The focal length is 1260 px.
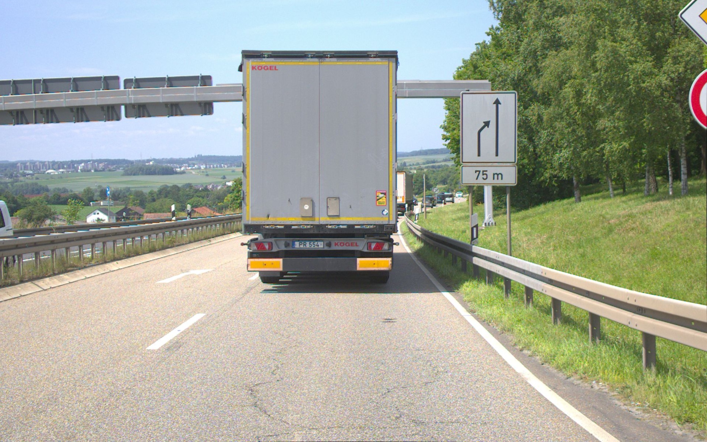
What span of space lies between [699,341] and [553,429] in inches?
46.3

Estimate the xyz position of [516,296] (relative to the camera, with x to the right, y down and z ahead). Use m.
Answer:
(2.36, 1.13, 18.02)

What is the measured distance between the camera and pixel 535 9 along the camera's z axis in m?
60.3

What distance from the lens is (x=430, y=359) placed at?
1218cm

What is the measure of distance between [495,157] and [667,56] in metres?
14.5

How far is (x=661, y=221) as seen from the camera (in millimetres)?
32793

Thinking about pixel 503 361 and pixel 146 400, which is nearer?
pixel 146 400

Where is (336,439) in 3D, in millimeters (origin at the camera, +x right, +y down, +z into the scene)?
(-99, 1426, 8120)

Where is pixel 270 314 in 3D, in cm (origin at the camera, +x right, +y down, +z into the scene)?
(-110, 132, 1727)

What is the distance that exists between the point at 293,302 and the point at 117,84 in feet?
129

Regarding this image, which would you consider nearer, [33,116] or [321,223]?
[321,223]

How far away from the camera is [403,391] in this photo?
1018 centimetres

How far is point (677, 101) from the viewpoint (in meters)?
39.4

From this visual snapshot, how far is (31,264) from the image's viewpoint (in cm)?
2435

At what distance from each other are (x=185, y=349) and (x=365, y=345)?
1.93 meters

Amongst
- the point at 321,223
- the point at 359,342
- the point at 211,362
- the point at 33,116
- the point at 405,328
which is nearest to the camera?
the point at 211,362

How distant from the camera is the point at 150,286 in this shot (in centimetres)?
2311

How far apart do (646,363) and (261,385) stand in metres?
3.23

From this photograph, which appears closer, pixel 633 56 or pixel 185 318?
pixel 185 318

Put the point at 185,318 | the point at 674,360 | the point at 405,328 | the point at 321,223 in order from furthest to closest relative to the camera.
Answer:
the point at 321,223 > the point at 185,318 > the point at 405,328 > the point at 674,360

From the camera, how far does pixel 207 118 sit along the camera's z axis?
5594 centimetres

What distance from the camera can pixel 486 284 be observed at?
21000 mm

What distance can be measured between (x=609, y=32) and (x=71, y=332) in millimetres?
28637
